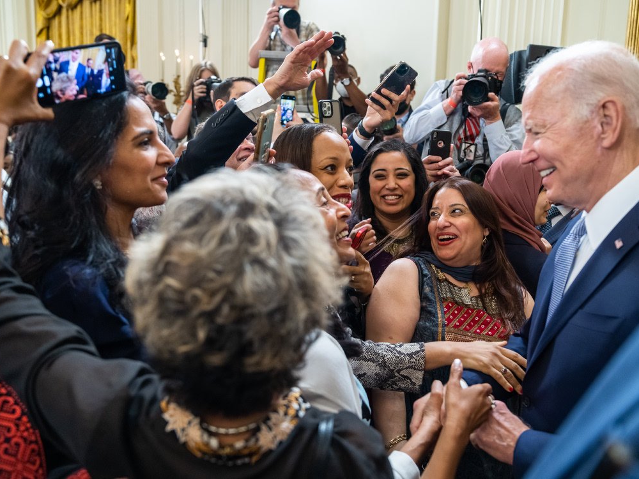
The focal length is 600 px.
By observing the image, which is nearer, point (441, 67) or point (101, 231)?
point (101, 231)

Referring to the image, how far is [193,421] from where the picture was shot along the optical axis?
79 centimetres

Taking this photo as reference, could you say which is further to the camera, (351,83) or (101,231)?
(351,83)

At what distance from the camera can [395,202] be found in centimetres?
264

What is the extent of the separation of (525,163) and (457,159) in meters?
1.95

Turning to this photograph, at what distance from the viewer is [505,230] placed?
93.5 inches

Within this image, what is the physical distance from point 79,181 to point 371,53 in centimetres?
482

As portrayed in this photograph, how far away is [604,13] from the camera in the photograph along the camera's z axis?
4.37 m

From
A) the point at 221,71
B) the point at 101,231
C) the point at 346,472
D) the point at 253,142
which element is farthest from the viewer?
the point at 221,71

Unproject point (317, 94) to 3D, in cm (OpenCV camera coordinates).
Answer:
(-2, -105, 435)

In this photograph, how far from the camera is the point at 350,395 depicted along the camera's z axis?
1.08 meters

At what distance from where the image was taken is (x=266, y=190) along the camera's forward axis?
79 centimetres

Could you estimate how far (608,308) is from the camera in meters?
1.23

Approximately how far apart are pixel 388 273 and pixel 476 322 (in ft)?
1.09

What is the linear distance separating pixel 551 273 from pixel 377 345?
1.80 ft

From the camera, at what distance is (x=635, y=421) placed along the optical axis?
0.62 m

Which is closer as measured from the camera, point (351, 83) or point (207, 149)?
point (207, 149)

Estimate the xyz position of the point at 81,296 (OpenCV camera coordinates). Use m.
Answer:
(-0.44, 0.11, 1.11)

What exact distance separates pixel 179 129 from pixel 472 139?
205cm

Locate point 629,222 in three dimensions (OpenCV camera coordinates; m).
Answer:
(0.65, -0.04, 1.26)

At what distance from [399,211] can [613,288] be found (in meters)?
1.46

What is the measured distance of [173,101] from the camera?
7.28 meters

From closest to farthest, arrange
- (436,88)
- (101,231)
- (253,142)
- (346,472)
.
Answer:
(346,472)
(101,231)
(253,142)
(436,88)
